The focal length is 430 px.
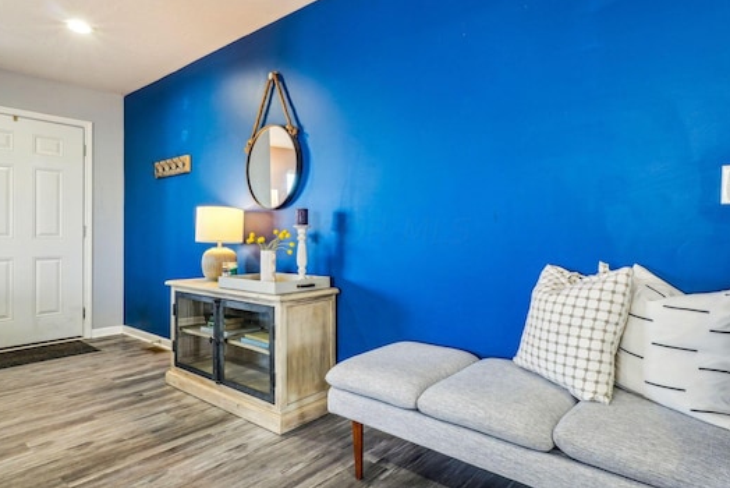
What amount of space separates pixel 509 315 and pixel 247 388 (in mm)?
1566

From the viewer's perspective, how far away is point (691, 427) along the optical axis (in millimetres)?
1249

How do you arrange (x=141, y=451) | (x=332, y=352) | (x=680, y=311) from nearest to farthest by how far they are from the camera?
(x=680, y=311), (x=141, y=451), (x=332, y=352)

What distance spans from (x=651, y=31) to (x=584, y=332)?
1.20 meters

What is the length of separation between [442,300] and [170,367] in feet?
7.50

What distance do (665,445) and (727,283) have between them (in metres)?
0.69

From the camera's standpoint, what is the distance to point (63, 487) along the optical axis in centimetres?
190

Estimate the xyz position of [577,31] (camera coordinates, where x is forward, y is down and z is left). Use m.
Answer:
(1.79, -0.91, -0.92)

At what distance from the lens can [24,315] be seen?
4183 millimetres

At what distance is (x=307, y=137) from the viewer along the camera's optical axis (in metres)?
2.89

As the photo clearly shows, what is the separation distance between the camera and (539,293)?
5.65ft

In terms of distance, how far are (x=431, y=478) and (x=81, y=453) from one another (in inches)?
66.3

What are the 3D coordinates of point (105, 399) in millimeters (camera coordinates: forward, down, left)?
(2872, 996, 1666)

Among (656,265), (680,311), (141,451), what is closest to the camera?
(680,311)

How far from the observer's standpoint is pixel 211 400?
9.14 feet

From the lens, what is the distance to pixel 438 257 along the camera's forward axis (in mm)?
2259

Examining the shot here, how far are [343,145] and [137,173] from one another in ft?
9.62

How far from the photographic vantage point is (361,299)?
8.61ft

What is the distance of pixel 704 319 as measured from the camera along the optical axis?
4.29ft

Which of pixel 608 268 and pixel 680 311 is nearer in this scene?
pixel 680 311

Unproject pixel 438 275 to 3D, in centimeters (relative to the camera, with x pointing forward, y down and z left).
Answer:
(226, 16, -39)

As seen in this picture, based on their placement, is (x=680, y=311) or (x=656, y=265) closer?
(x=680, y=311)

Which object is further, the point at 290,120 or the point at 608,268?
the point at 290,120
